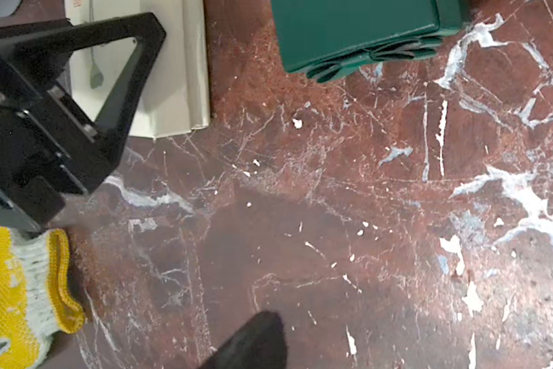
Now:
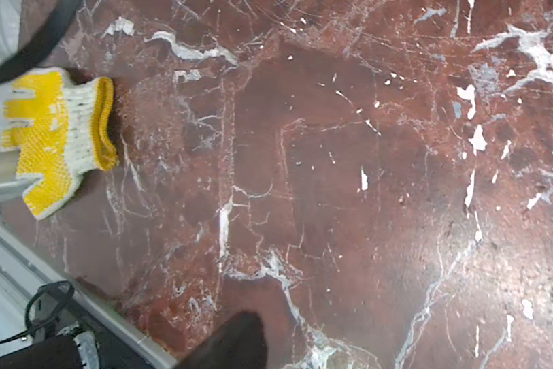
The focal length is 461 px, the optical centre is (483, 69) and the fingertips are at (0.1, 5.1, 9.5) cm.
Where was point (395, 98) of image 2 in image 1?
[372, 250]
